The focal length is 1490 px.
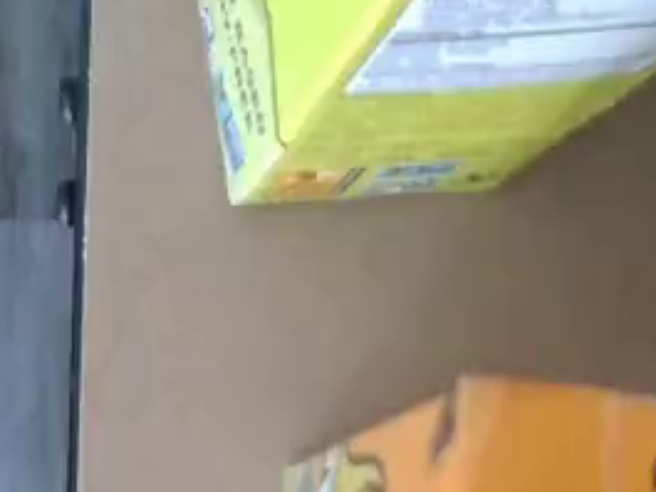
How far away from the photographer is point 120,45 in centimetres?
26.9

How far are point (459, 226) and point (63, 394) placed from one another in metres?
0.714

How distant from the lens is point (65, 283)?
3.158 feet

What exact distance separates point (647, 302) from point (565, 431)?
0.160 metres

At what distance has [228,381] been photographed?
258 millimetres

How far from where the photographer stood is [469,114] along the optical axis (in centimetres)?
21.5

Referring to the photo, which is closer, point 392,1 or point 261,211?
point 392,1

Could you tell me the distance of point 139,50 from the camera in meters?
0.268

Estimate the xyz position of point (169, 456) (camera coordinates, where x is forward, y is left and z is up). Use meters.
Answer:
(0.255, 0.027, -0.036)

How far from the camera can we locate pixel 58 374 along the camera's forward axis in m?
0.951

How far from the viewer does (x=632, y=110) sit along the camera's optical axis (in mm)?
277

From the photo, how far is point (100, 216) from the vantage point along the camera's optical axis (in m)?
0.262

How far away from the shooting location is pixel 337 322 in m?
0.263

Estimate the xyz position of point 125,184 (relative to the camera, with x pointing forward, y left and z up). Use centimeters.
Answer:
(26.3, 3.6, 1.1)

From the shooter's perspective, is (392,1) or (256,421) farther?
(256,421)

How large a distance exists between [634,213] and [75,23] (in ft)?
2.530

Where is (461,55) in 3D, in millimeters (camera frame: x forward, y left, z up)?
(186, -16, 23)

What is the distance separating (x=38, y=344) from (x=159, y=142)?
71.0 cm

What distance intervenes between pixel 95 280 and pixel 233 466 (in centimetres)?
4.1

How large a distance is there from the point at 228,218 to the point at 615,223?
0.069 meters
